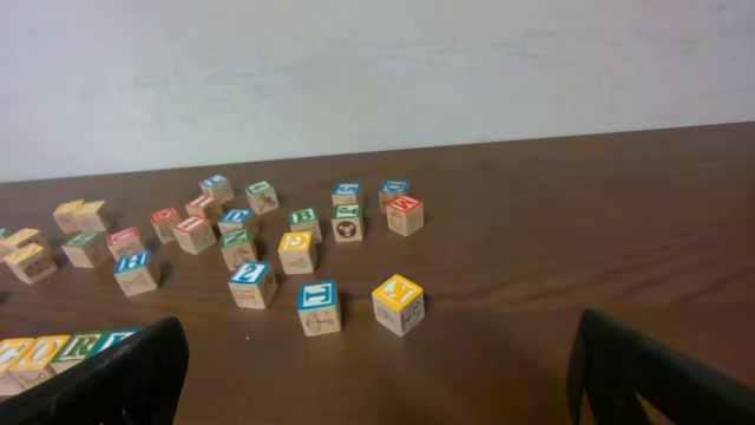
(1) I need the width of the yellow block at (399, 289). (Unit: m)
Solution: 0.027 m
